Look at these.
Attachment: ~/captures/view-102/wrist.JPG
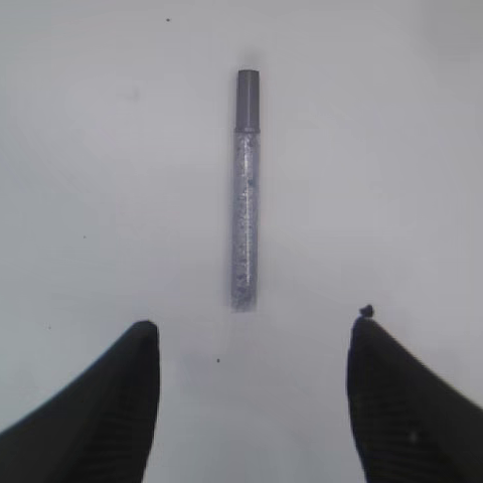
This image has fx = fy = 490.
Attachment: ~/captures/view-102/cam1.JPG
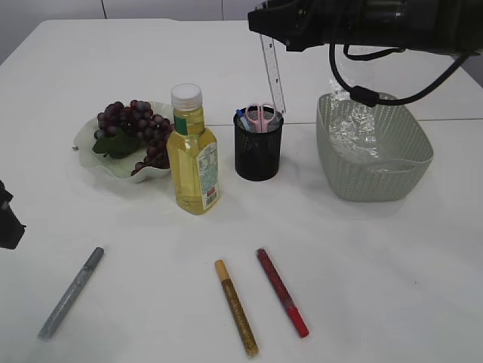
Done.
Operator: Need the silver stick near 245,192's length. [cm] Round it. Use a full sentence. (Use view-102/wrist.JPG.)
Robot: In the real world, the longest dimension of the silver stick near 245,192 is about 13 centimetres.
